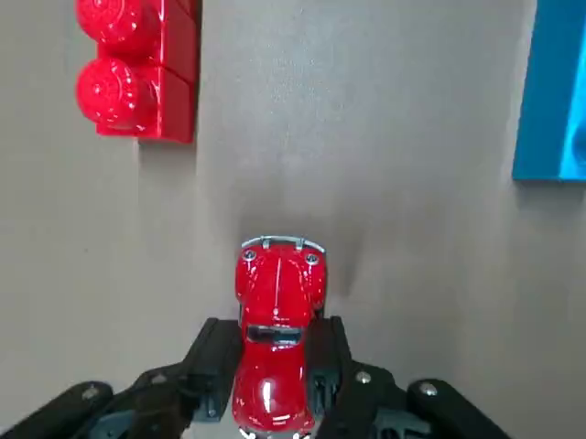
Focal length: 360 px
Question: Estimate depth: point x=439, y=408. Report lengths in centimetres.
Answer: 8.8 centimetres.

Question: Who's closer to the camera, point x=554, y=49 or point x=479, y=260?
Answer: Point x=554, y=49.

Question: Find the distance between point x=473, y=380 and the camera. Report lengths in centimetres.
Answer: 19.5 centimetres.

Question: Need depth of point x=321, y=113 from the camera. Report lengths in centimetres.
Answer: 18.3 centimetres.

